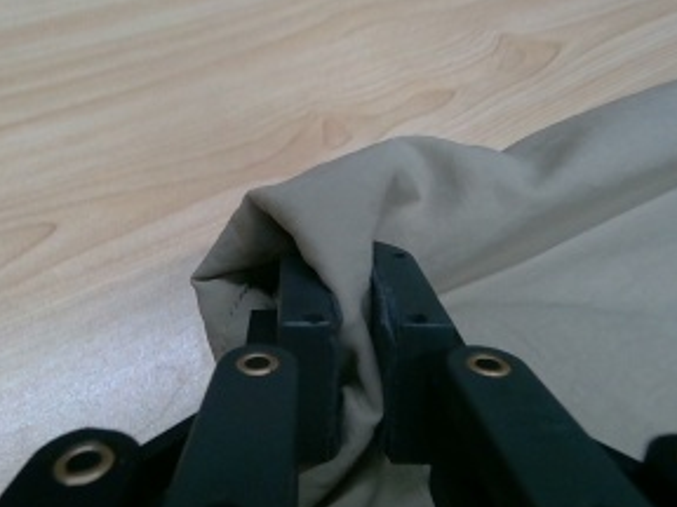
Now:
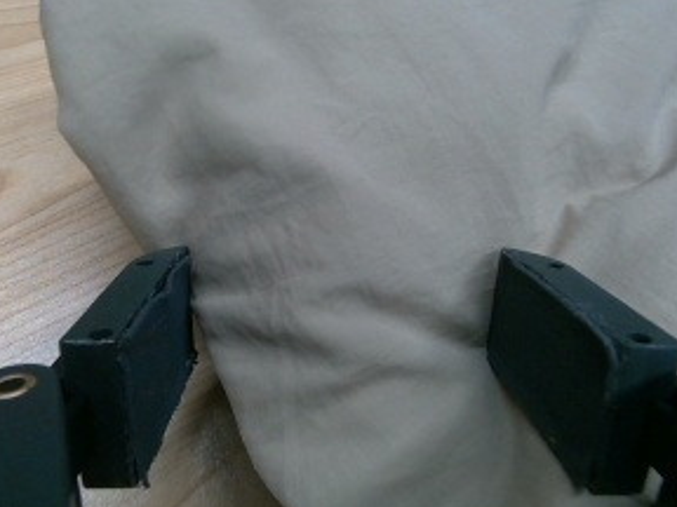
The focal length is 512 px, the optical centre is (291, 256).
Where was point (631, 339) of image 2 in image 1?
on the gripper
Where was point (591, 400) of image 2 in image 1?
on the gripper
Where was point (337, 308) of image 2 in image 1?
out of view
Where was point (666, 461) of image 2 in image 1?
on the gripper
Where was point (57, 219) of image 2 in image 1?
hidden
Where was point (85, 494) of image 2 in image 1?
out of view
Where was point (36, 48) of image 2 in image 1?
[198, 211]
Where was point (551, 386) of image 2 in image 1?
on the gripper
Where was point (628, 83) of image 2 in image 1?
out of view
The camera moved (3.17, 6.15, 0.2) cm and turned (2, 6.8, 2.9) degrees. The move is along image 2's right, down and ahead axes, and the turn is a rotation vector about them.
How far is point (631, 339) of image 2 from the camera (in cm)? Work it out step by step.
Same point in image 1: it moves with the camera, so can't triangulate
Depth by eye ≈ 6.8 cm
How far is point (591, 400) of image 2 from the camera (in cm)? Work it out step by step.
Same point in image 1: it moves with the camera, so can't triangulate
Depth by eye ≈ 7.0 cm
